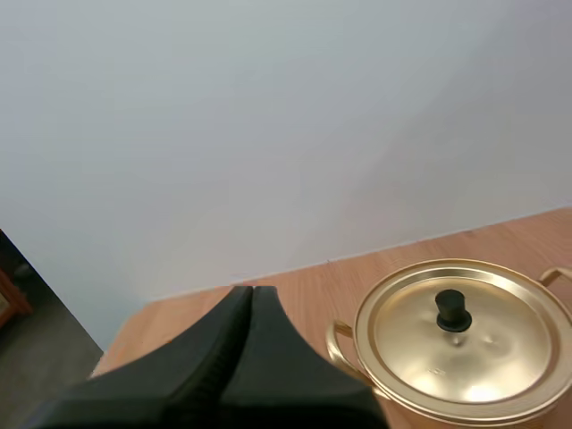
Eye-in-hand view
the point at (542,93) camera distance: 42.4 cm.
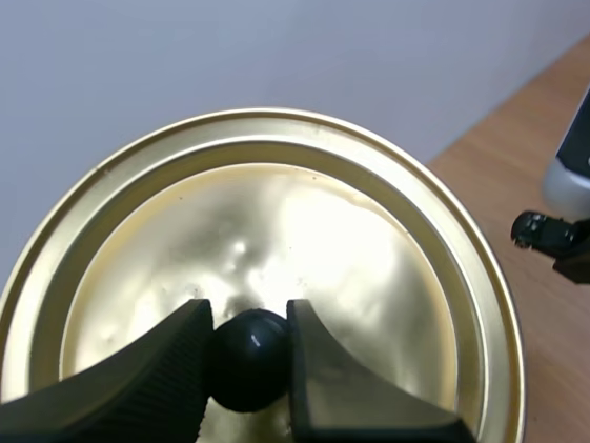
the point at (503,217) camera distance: 46.7 cm.
